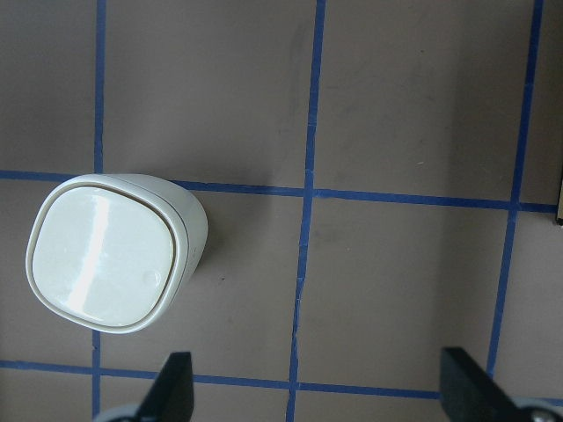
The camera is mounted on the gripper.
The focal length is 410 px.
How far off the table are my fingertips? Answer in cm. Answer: I'd estimate 31.5 cm.
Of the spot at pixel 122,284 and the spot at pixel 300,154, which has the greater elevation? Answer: It's the spot at pixel 122,284.
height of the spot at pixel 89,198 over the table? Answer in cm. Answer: Its height is 13.8 cm.
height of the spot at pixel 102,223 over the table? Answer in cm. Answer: It's 13.7 cm up.
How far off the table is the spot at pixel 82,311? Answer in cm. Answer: It's 13.5 cm up.
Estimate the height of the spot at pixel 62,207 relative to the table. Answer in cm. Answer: Its height is 13.8 cm.
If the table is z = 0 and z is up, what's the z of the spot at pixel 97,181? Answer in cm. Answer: It's 13.4 cm up.
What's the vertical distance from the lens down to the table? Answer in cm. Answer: The camera is at 46.5 cm.
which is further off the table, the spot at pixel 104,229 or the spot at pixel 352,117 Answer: It's the spot at pixel 104,229.
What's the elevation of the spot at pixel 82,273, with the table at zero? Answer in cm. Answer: It's 13.6 cm up.
